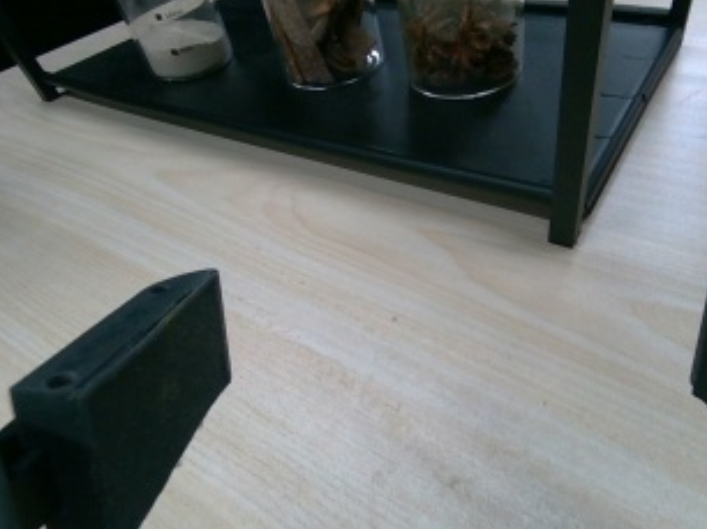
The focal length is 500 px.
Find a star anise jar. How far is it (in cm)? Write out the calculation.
Location: (460, 12)
Opposite edges: (403, 38), (523, 38)
Size in pixels = 523 - 403 = 120 px
Actual size ~ 6.2 cm
Depth = focal length * actual size / size in pixels = 500 * 6.2 / 120 = 25.8 cm
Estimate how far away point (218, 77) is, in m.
0.333
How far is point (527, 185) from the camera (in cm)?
19.6
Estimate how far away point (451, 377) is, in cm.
15.8
